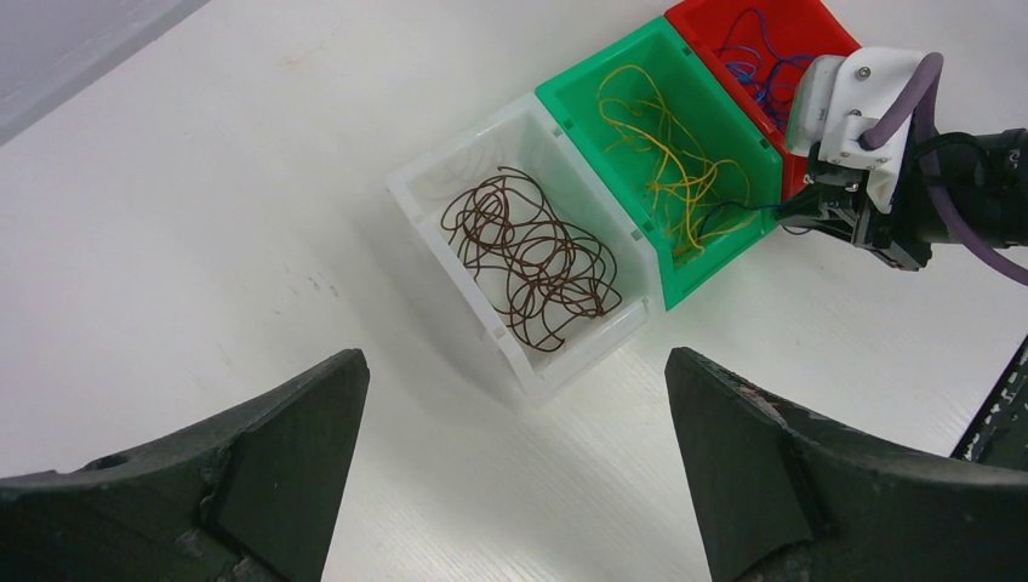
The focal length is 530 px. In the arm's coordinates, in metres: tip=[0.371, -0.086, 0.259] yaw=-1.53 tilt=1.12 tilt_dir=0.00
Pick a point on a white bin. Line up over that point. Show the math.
White bin: pixel (519, 140)
Going straight down, the gripper lands at: (495, 395)
Offset right in the image ≈ 0.017 m
Offset up in the image ≈ 0.184 m
Image right, in the arm's axes = (cos(yaw), sin(yaw)) = (cos(-1.53), sin(-1.53)) = (0.041, -0.999)
Image up, in the arm's axes = (-sin(yaw), cos(yaw)) = (0.999, 0.041)
Move = offset right × image right + offset up × image up = 0.017 × (0.041, -0.999) + 0.184 × (0.999, 0.041) = (0.185, -0.009) m
New position = tip + move = (0.371, -0.086) + (0.185, -0.009) = (0.556, -0.095) m
Distance to move = √(0.185² + (-0.009)²) = 0.185 m
Lined up before the move (within 0.02 m)? 0.185 ≥ 0.02, so no
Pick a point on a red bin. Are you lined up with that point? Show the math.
Red bin: pixel (804, 29)
Going straight down, the gripper lands at: (495, 395)
Offset right in the image ≈ 0.246 m
Offset up in the image ≈ 0.284 m
Image right, in the arm's axes = (cos(yaw), sin(yaw)) = (cos(-1.53), sin(-1.53)) = (0.041, -0.999)
Image up, in the arm's axes = (-sin(yaw), cos(yaw)) = (0.999, 0.041)
Move = offset right × image right + offset up × image up = 0.246 × (0.041, -0.999) + 0.284 × (0.999, 0.041) = (0.294, -0.234) m
New position = tip + move = (0.371, -0.086) + (0.294, -0.234) = (0.665, -0.320) m
Distance to move = √(0.294² + (-0.234)²) = 0.376 m
Lined up (within 0.02 m)? 0.376 ≥ 0.02, so no
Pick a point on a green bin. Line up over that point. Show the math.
Green bin: pixel (655, 49)
Going straight down, the gripper lands at: (495, 395)
Offset right in the image ≈ 0.118 m
Offset up in the image ≈ 0.252 m
Image right, in the arm's axes = (cos(yaw), sin(yaw)) = (cos(-1.53), sin(-1.53)) = (0.041, -0.999)
Image up, in the arm's axes = (-sin(yaw), cos(yaw)) = (0.999, 0.041)
Move = offset right × image right + offset up × image up = 0.118 × (0.041, -0.999) + 0.252 × (0.999, 0.041) = (0.257, -0.108) m
New position = tip + move = (0.371, -0.086) + (0.257, -0.108) = (0.628, -0.194) m
Distance to move = √(0.257² + (-0.108)²) = 0.279 m
Lined up before the move (within 0.02 m)? 0.279 ≥ 0.02, so no
